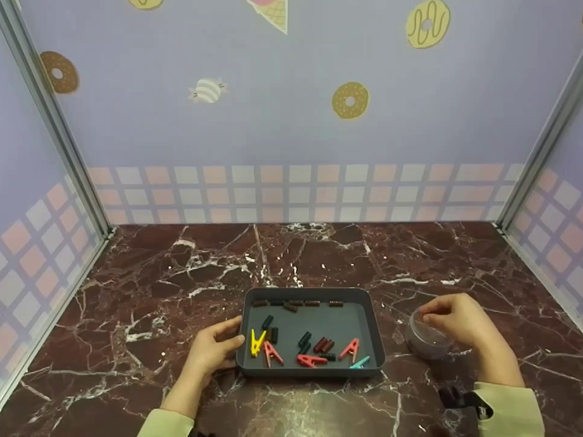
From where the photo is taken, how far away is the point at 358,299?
2.354 ft

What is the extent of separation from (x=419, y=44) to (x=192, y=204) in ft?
2.28

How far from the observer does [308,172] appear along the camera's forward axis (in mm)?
878

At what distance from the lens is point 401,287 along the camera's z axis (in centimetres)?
76.0

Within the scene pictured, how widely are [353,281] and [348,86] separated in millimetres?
461

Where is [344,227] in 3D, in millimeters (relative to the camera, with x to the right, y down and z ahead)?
(154, 27, 936)

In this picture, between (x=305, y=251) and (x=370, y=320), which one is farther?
(x=305, y=251)

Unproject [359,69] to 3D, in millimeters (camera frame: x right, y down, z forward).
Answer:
(157, -343, 747)

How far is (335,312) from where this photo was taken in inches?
27.24

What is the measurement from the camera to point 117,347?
0.62m

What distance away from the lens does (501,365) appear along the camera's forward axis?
17.97 inches

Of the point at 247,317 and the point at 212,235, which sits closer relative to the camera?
the point at 247,317

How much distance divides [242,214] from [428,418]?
663 millimetres

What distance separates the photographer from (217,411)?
0.53 metres

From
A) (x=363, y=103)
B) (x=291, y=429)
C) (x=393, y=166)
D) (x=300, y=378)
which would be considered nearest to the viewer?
(x=291, y=429)

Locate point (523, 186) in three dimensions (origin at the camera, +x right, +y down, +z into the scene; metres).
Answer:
(0.643, -0.089, 0.902)

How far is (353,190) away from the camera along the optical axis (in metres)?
0.92

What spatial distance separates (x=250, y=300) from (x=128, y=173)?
1.614ft

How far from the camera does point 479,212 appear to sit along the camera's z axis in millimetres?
980

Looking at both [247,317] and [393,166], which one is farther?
[393,166]

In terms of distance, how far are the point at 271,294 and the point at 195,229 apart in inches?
13.27

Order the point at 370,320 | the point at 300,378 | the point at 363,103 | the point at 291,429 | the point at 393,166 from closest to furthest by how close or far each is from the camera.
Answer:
the point at 291,429 < the point at 300,378 < the point at 370,320 < the point at 363,103 < the point at 393,166

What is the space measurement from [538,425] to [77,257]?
100.5 centimetres
